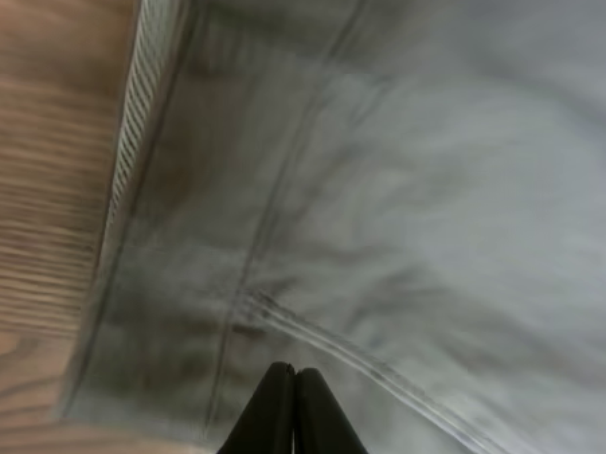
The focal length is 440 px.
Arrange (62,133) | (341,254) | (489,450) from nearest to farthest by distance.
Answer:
(62,133) → (341,254) → (489,450)

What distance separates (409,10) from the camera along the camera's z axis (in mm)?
111

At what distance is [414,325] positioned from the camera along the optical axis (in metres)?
0.150

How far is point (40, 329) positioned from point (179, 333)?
45 mm

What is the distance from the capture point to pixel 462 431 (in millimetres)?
168

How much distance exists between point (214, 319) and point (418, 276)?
68mm

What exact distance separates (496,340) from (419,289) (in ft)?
0.125

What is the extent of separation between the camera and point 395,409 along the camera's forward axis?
16.1cm

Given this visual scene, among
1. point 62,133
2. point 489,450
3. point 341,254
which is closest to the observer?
point 62,133

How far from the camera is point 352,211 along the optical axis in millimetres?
132

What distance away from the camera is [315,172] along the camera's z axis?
0.416 feet

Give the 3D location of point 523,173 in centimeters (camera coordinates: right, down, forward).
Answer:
(6.7, -1.6, 13.3)

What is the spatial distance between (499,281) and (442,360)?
3.5cm

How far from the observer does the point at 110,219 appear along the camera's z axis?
127mm

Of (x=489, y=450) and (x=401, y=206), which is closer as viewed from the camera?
(x=401, y=206)

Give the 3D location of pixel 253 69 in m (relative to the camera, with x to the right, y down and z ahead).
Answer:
(-0.013, -0.041, 0.114)

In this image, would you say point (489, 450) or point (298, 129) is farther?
point (489, 450)

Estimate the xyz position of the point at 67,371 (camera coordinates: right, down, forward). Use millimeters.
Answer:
(-81, 50, 147)

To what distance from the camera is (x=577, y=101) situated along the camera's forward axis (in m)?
0.124

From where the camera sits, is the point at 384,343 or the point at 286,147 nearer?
the point at 286,147

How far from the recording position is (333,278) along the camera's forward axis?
140mm

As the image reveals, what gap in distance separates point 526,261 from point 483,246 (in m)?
0.017
